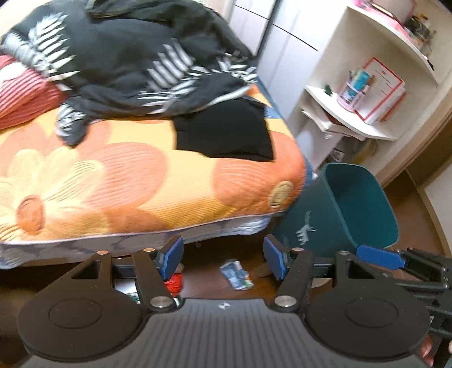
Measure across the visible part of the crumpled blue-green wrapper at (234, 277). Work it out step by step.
Actual size ≈ 7.2 cm
Opposite edges: (228, 282), (245, 270)
Size in the image = √((245 − 228)² + (282 − 270)²) = 21 px
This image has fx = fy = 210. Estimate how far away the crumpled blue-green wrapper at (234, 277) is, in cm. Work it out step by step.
Depth = focal length × actual size / size in the image = 210 × 7.2 / 21 = 72.0 cm
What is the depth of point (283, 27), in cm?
84.6
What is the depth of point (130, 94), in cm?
43.5
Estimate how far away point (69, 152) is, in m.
0.357
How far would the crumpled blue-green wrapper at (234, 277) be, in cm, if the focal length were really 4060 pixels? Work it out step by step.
Depth = focal length × actual size / size in the image = 4060 × 7.2 / 21 = 1392.0 cm
